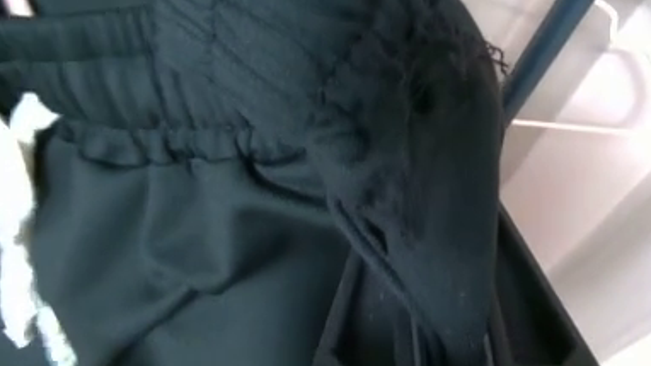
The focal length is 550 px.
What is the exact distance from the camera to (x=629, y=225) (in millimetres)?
589

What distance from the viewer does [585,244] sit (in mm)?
650

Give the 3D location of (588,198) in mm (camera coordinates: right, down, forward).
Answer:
(311, 18, 615)

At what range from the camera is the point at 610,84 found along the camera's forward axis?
1.739ft

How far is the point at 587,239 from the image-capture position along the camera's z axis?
64.5 cm

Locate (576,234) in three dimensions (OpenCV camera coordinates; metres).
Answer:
(0.316, 0.064, 0.654)

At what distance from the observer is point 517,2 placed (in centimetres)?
55.1

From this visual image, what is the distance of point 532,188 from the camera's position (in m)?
0.648

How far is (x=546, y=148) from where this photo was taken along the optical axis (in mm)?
606

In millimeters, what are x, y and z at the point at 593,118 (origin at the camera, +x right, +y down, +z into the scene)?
(287, -70, 560)

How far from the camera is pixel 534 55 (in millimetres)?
337

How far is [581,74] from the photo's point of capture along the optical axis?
1.751 ft
